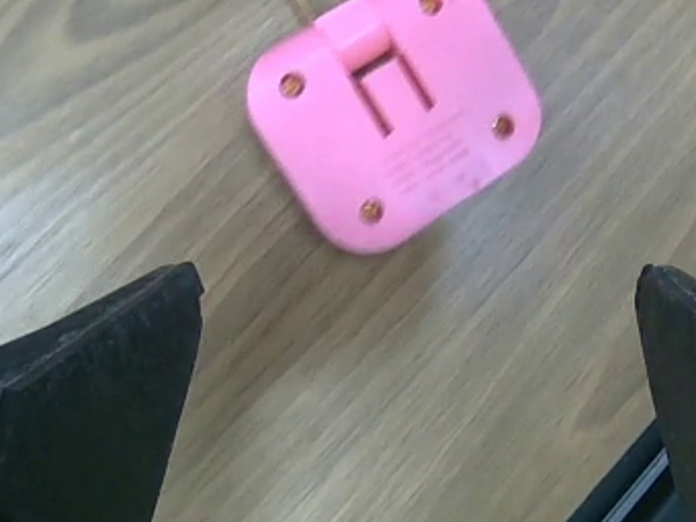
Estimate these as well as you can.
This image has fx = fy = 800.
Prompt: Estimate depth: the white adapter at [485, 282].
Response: not in view

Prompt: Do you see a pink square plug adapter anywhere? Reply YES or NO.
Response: YES

